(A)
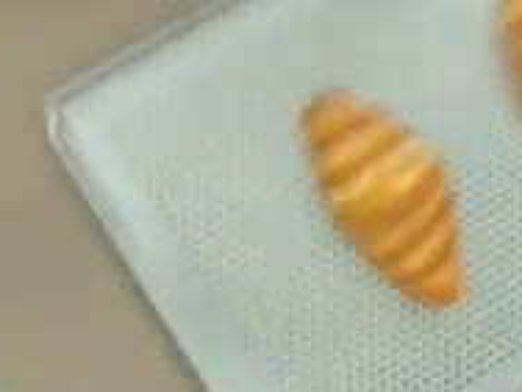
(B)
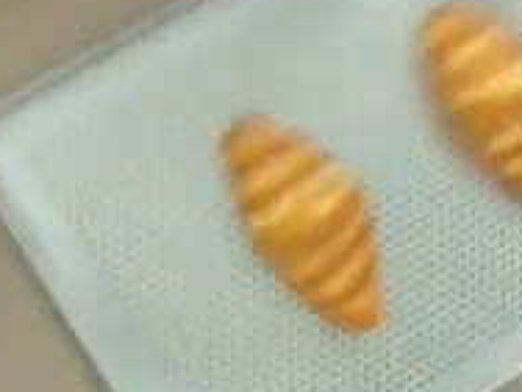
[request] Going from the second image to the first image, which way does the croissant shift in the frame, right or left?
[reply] right
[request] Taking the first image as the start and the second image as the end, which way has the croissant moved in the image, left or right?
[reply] left
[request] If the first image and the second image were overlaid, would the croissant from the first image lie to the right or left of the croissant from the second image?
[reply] right
